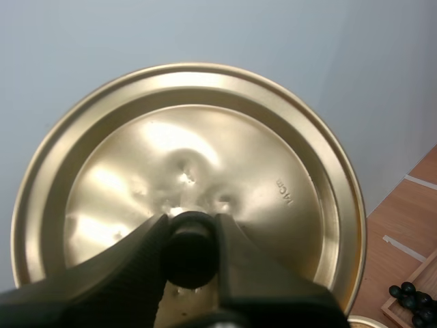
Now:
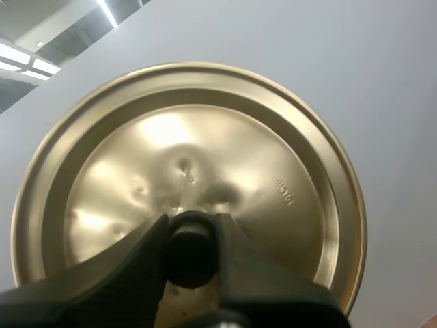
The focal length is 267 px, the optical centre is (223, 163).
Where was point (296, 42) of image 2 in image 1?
out of view
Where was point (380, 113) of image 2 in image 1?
[296, 42]
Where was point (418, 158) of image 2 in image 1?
[332, 95]
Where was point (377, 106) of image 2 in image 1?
[293, 33]
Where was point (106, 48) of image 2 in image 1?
out of view
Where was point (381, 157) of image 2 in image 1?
[297, 93]
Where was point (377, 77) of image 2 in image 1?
out of view
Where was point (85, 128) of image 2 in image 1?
moved
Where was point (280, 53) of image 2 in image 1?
out of view
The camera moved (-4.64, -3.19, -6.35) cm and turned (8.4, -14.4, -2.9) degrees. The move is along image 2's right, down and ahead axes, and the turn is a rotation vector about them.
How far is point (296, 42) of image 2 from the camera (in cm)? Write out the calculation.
Match in image 1: out of view, so can't triangulate
Estimated depth ≈ 37.4 cm
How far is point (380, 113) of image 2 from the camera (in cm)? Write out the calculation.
Match in image 1: (296, 42)
Lens distortion: small
Without the rotation = (296, 42) rotated by (-8.4, 14.4, 2.9) degrees = (374, 82)
Disparity in y = 82 − 113 = -31 px
Pixels from centre = 82 − 163 = -81 px
Depth = (focal length × move down − pixels from centre × move ahead) / disparity = (267 × (-3.19) − (-81) × (-6.35)) / (-31) = (-851.73 − 514.35) / (-31) = -1366.08 / (-31) = 44.1 cm
